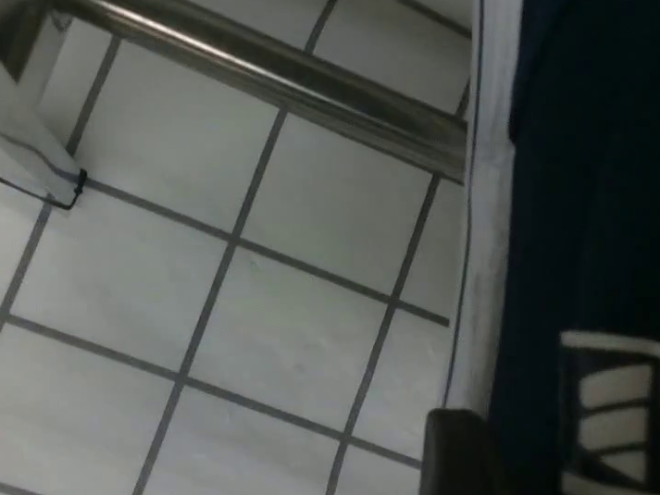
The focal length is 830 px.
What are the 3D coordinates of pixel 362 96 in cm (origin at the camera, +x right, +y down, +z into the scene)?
(0.6, -2.9, 16.4)

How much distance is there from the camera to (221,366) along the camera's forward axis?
0.22 metres

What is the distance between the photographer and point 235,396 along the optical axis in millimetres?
223

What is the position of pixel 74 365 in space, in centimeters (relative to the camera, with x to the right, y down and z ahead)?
(-6.6, 3.1, 21.5)

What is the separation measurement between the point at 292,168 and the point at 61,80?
6.6cm

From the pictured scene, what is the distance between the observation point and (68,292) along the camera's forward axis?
216mm

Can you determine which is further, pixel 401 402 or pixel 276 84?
pixel 401 402

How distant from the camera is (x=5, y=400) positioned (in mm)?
210

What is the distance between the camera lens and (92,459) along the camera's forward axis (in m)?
0.21

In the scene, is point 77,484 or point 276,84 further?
point 77,484

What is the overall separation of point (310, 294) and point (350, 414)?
0.04 meters

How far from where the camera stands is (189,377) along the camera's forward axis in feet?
0.72

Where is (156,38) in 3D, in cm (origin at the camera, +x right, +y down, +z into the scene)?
(-3.3, -4.0, 15.8)

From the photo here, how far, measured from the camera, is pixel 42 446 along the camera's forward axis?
21.1cm

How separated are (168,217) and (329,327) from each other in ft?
0.17

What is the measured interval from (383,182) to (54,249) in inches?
3.63

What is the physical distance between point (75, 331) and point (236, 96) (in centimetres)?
7.7

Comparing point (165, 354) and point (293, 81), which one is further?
point (165, 354)

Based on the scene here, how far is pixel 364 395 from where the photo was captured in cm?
23.1

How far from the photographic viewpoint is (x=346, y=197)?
0.773 ft

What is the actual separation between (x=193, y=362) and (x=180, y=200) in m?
0.04
